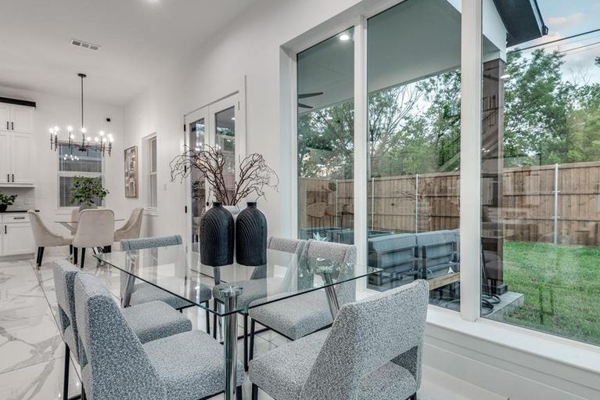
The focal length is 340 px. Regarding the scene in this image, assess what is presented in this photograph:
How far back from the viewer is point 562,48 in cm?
176

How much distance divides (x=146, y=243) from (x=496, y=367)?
8.13 ft

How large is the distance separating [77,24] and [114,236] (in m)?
3.20

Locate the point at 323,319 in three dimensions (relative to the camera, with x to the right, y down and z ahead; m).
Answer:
(0.14, 0.69, 1.95)

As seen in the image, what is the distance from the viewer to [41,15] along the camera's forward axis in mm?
3794

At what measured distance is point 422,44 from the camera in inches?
93.4

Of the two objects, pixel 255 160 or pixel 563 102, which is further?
pixel 255 160

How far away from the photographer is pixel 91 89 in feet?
20.6

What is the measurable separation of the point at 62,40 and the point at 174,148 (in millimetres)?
1827

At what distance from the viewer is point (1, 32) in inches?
165

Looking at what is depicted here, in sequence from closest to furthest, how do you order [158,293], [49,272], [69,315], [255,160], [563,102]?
[69,315]
[563,102]
[158,293]
[255,160]
[49,272]

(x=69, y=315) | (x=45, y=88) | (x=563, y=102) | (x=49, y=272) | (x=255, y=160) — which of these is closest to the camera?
(x=69, y=315)

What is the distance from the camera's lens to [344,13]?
8.72 ft

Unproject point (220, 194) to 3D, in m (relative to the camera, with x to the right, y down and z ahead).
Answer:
(-0.76, -0.05, 3.29)

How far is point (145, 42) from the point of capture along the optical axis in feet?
14.4

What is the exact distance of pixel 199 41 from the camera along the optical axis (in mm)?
4395

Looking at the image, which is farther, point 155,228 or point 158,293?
point 155,228

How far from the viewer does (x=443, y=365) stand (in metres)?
2.03

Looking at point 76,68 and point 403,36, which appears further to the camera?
point 76,68

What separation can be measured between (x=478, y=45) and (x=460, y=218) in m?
1.06

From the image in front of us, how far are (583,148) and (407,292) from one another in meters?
1.37

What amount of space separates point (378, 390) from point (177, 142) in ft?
15.5

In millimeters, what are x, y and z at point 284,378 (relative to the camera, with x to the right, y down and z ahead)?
(-54, 636, 1207)
